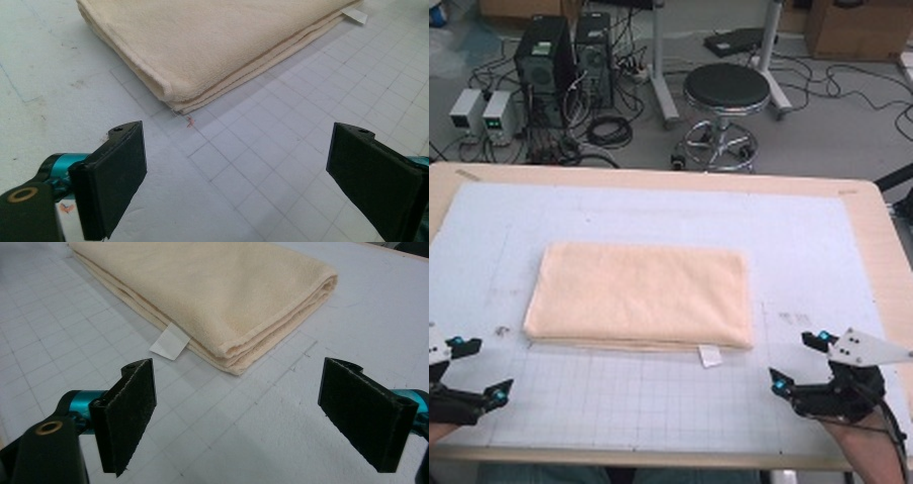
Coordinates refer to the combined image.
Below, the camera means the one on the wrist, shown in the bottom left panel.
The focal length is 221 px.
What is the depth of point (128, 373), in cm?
8.3
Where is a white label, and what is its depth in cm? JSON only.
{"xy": [168, 348], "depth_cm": 20.0}
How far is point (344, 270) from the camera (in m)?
0.304
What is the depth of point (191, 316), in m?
0.188
